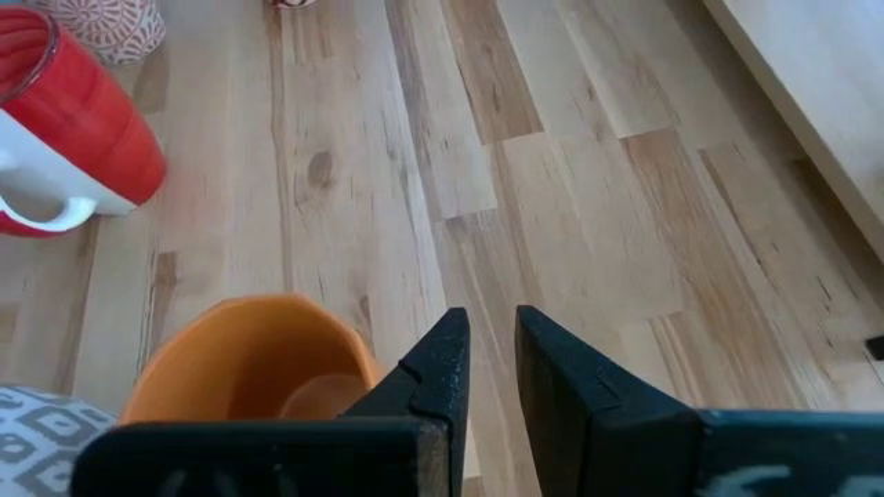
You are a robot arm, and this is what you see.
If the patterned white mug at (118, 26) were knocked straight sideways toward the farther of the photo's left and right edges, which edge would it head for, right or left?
right

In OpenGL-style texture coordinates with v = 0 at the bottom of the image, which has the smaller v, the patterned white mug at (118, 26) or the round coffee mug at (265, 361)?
the round coffee mug

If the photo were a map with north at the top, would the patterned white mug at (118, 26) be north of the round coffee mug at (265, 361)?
yes

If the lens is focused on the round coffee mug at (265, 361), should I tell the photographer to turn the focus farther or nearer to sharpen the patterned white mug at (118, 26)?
farther

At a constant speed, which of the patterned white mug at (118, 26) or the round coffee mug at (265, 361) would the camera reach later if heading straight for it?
the patterned white mug

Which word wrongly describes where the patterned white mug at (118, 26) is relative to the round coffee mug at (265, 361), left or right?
right

